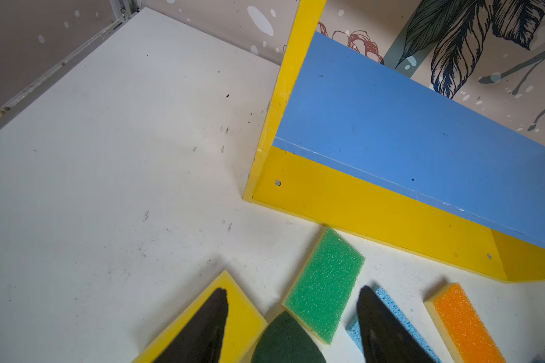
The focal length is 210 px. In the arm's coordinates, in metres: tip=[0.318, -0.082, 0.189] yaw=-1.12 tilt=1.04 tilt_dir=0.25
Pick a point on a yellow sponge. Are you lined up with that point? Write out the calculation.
Yellow sponge: pixel (244, 313)
Spot straight below the gripper: (243, 305)
Error right in the image ≈ 0.002 m
Error up in the image ≈ -0.007 m
Image right, in the arm's axes = (cos(yaw), sin(yaw)) = (cos(-1.12), sin(-1.12)) = (0.436, -0.900)
Image up, in the arm's axes = (-sin(yaw), cos(yaw)) = (0.900, 0.436)
Move = error right × image right + error up × image up = 0.002 × (0.436, -0.900) + (-0.007) × (0.900, 0.436) = (-0.005, -0.005) m
New position = tip + move = (0.318, -0.082) + (-0.005, -0.005) = (0.313, -0.087) m
Distance to move = √((-0.005)² + (-0.005)²) = 0.007 m
Lined up (within 0.02 m)? 0.007 < 0.02, so yes
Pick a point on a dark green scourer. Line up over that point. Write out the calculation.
Dark green scourer: pixel (285, 342)
Spot straight below the gripper: (243, 305)
Error right in the image ≈ 0.049 m
Error up in the image ≈ -0.032 m
Image right, in the arm's axes = (cos(yaw), sin(yaw)) = (cos(-1.12), sin(-1.12)) = (0.436, -0.900)
Image up, in the arm's axes = (-sin(yaw), cos(yaw)) = (0.900, 0.436)
Move = error right × image right + error up × image up = 0.049 × (0.436, -0.900) + (-0.032) × (0.900, 0.436) = (-0.007, -0.058) m
New position = tip + move = (0.318, -0.082) + (-0.007, -0.058) = (0.311, -0.140) m
Distance to move = √((-0.007)² + (-0.058)²) = 0.058 m
Already lined up (within 0.02 m)? 0.058 ≥ 0.02, so no
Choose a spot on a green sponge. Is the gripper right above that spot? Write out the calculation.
Green sponge: pixel (326, 282)
Spot straight below the gripper: (243, 305)
Error right in the image ≈ 0.104 m
Error up in the image ≈ 0.024 m
Image right, in the arm's axes = (cos(yaw), sin(yaw)) = (cos(-1.12), sin(-1.12)) = (0.436, -0.900)
Image up, in the arm's axes = (-sin(yaw), cos(yaw)) = (0.900, 0.436)
Move = error right × image right + error up × image up = 0.104 × (0.436, -0.900) + 0.024 × (0.900, 0.436) = (0.067, -0.083) m
New position = tip + move = (0.318, -0.082) + (0.067, -0.083) = (0.385, -0.165) m
Distance to move = √(0.067² + (-0.083)²) = 0.107 m
Lined up (within 0.02 m)? 0.107 ≥ 0.02, so no
